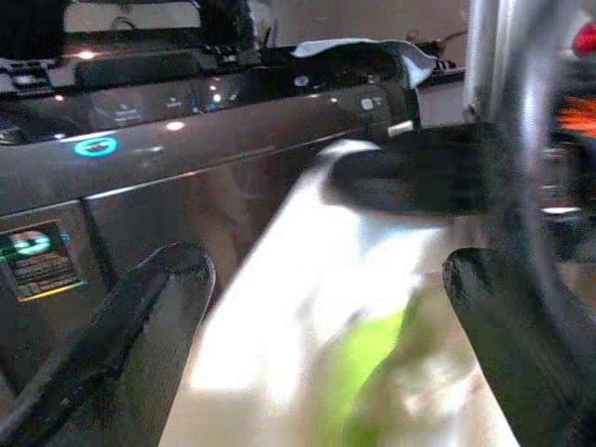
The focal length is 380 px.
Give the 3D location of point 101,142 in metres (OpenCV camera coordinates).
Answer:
(-0.140, -0.060, 0.271)

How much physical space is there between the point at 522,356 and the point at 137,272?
0.08m

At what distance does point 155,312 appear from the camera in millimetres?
69

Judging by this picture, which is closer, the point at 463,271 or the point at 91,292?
the point at 463,271

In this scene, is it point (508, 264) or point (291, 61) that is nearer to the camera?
point (508, 264)

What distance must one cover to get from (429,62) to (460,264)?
0.44 m

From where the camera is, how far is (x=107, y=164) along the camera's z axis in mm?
274

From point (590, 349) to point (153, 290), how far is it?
7.4 cm

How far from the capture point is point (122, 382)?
0.06 meters

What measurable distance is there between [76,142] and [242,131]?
12.7cm

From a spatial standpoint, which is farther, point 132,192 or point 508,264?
point 132,192

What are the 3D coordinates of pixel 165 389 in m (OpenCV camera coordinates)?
(-0.026, 0.032, 0.075)

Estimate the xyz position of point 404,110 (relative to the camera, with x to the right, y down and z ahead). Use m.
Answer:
(0.133, -0.143, 0.465)

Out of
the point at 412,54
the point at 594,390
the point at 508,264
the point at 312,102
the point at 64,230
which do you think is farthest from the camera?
the point at 412,54

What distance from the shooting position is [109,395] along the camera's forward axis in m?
0.06

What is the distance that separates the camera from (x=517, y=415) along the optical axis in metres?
0.07

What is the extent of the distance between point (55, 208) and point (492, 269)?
0.902 feet

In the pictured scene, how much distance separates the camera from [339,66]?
20.68 inches

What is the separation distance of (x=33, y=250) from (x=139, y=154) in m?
0.10

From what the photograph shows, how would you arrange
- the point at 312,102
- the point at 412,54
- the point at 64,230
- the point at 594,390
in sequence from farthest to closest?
the point at 412,54
the point at 312,102
the point at 64,230
the point at 594,390

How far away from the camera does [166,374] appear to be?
2.93 inches

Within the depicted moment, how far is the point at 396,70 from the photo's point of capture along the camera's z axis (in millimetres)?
478

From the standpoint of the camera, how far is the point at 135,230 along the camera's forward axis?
0.953ft
